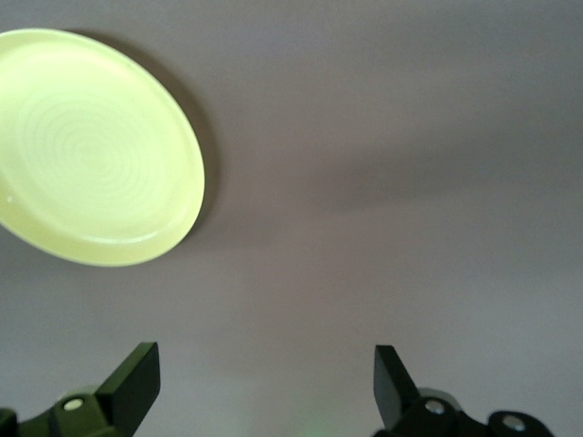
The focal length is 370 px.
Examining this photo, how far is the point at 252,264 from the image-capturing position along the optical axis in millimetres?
343

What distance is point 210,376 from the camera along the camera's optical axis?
428 mm

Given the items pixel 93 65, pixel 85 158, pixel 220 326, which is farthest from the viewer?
pixel 220 326

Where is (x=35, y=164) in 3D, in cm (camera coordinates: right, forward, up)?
(-20.3, 28.9, 4.3)

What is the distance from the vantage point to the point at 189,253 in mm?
338

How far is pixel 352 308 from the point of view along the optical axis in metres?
0.372

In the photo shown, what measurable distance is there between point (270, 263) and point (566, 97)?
0.878 feet

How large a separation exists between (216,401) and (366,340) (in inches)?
8.17

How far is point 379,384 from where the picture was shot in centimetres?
13.7

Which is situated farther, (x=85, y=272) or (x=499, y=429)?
(x=85, y=272)

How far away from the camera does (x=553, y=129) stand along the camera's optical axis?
0.275 meters

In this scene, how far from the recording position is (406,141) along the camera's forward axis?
0.281m

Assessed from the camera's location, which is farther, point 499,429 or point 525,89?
point 525,89

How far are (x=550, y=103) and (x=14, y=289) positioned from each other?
0.499 metres

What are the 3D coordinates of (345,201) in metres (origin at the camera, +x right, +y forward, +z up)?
(0.046, 0.308, 0.014)

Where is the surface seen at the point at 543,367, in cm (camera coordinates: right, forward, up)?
(29.3, 41.8, -17.3)

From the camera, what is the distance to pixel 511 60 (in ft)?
0.822

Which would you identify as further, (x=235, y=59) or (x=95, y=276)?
(x=95, y=276)

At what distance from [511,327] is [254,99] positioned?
0.352 meters

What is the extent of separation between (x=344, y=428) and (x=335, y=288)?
0.807ft

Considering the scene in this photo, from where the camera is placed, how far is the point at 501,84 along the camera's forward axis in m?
0.259

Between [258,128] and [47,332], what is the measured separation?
325 millimetres

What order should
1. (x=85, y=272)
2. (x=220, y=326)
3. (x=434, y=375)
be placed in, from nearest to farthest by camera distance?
(x=85, y=272), (x=220, y=326), (x=434, y=375)
